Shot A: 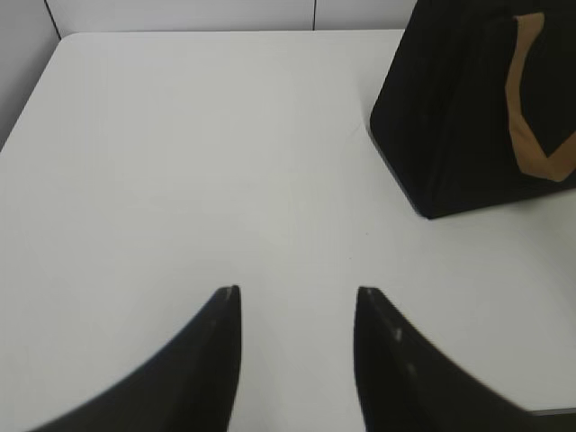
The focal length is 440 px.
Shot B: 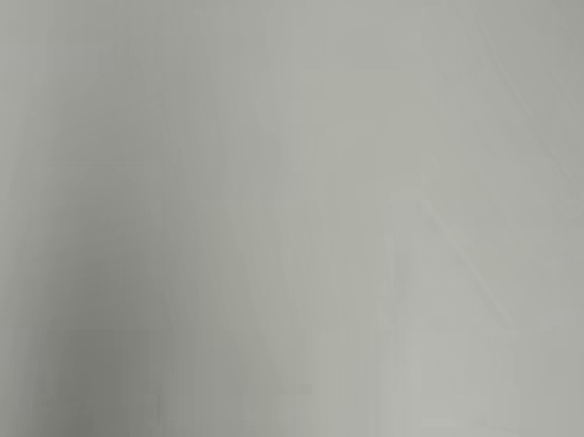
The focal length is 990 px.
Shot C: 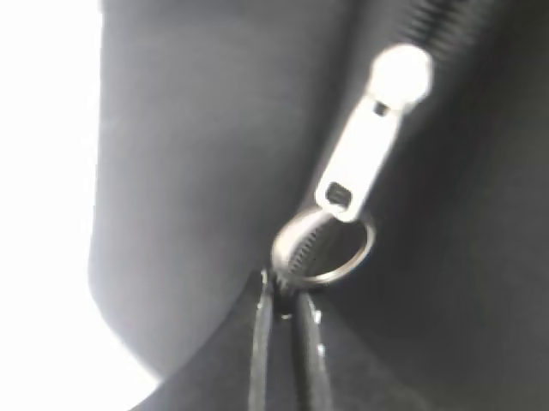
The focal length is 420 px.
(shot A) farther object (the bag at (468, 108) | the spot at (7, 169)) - The spot at (7, 169).
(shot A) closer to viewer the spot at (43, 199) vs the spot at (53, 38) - The spot at (43, 199).
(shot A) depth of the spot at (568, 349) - 0.357 metres.
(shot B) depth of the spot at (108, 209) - 0.379 metres.
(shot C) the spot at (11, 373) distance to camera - 0.142 metres.
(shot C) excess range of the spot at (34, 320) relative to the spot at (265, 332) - 0.070 metres.
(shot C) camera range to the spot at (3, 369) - 0.143 metres.
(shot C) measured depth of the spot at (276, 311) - 0.111 metres.
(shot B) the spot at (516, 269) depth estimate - 0.378 metres.
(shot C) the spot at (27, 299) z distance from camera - 0.164 metres.
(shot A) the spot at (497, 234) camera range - 0.431 metres.
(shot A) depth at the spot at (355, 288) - 0.390 metres.
